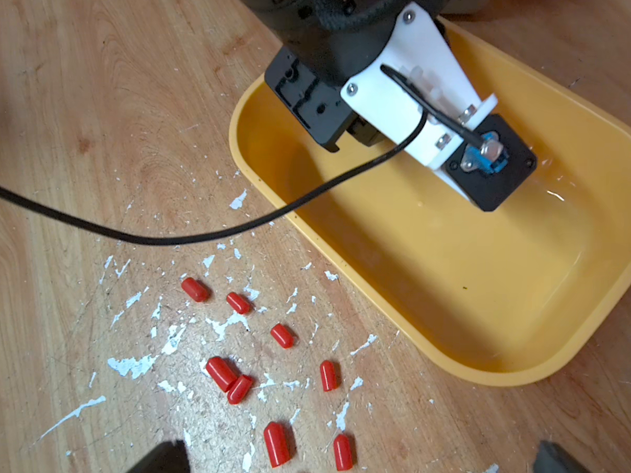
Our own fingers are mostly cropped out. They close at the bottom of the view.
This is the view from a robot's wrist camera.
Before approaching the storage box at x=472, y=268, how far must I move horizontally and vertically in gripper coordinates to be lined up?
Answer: It's 7.3 centimeters to the right and 2.4 centimeters down.
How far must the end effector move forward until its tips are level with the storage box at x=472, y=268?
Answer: I'd say 15.9 centimeters.
